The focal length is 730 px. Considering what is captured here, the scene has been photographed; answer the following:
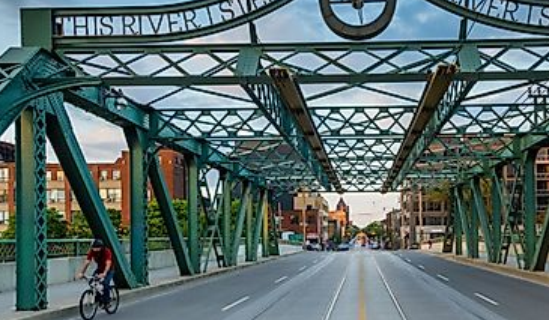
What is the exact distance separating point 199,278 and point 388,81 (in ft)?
58.6

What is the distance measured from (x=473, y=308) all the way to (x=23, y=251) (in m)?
11.1

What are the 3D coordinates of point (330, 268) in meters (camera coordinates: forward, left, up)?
(47.16, -3.66, -7.05)

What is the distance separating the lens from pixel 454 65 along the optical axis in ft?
60.3

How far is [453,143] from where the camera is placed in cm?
5028

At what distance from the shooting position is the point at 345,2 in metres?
18.5

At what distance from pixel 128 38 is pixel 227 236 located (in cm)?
2551

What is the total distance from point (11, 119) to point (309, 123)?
11559mm

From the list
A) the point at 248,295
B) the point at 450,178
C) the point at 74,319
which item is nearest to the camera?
the point at 74,319

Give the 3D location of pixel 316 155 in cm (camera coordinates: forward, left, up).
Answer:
(3744, -220, 22)

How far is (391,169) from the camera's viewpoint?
43581mm

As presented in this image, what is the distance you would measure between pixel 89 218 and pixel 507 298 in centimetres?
1246

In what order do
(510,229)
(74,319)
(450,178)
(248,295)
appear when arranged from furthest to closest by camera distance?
(450,178), (510,229), (248,295), (74,319)

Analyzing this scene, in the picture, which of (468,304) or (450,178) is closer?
(468,304)

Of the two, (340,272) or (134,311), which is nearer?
(134,311)

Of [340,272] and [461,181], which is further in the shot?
[461,181]

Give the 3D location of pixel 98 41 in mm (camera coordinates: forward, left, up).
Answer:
(19546, 4395, 2982)

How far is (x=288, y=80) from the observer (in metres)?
19.1

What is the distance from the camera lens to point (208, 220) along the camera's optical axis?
41.9m

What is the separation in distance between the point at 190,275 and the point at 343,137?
924 cm

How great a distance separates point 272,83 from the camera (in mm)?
19568

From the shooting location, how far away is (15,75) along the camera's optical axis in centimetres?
1703

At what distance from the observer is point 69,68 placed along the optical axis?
2004cm
